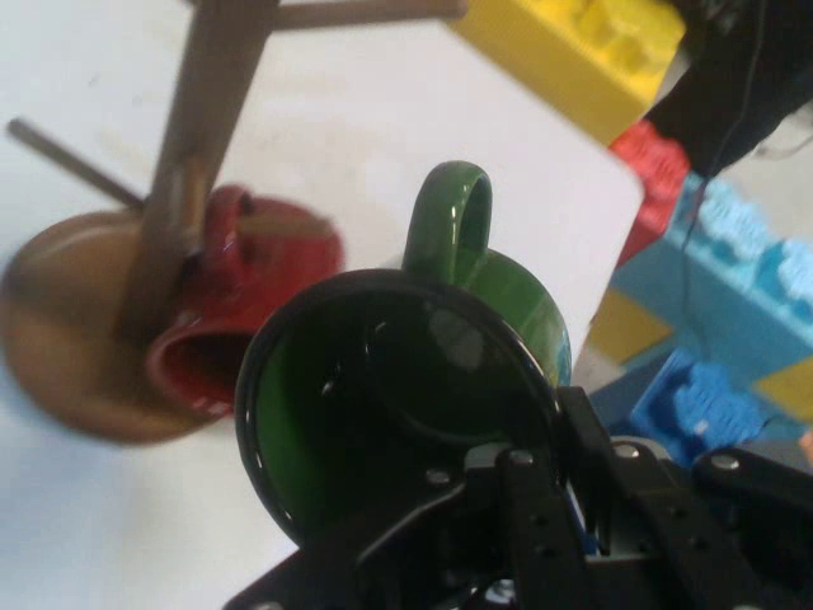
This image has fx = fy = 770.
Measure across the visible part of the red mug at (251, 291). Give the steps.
Actual size ≈ 12.1 cm
Edges: (203, 412), (287, 203)
Apparent size = sqrt((287 - 203)^2 + (412 - 203)^2) = 225 px
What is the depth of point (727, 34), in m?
1.02
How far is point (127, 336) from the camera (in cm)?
43.9
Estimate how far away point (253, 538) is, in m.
0.44
